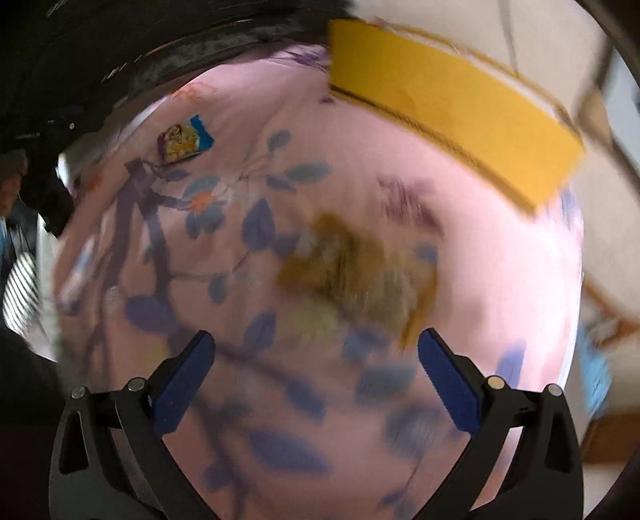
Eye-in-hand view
- the point at (171, 160) camera depth: 9.0 inches
- est. distance the point at (503, 165) to the point at (330, 119): 8.2 inches
- nearer item, the point at (264, 342) vs the point at (330, 119): the point at (264, 342)
- distance camera to the point at (503, 165): 7.3 inches
- sensor-to-point at (173, 87) distance: 12.3 inches
- depth separation the point at (456, 306) to the point at (242, 83): 7.0 inches
- distance the point at (264, 342) to the point at (242, 83): 16.9 inches
